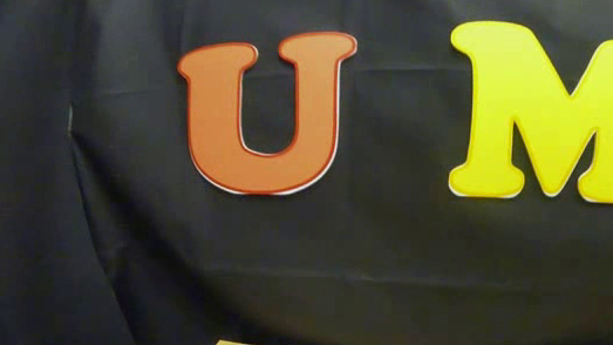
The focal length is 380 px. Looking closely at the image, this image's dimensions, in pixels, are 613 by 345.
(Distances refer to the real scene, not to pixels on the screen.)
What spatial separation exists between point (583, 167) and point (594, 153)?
3.6 cm

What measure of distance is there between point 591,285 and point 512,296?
0.163 metres

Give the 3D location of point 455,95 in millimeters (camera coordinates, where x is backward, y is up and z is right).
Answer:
(-577, 153, 237)

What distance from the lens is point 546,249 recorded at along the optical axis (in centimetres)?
54.1

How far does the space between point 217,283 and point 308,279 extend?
195 mm

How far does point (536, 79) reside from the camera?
0.517m

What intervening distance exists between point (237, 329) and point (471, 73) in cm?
71.9

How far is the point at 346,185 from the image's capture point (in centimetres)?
63.8

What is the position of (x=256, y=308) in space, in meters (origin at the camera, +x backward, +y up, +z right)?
(-0.695, -0.296, -0.109)

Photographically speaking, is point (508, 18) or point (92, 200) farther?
point (92, 200)

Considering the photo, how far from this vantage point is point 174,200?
716 mm

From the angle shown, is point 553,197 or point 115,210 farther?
point 115,210

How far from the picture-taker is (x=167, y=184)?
71.7 cm

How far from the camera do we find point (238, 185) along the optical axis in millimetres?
685

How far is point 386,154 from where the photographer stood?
61.7cm

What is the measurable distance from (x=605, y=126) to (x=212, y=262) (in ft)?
2.554

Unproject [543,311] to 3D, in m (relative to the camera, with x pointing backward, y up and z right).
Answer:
(-0.539, -0.279, 0.428)

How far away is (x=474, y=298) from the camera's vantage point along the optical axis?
0.579m

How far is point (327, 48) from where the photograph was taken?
24.78 inches

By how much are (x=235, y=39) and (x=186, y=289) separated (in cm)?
57.3
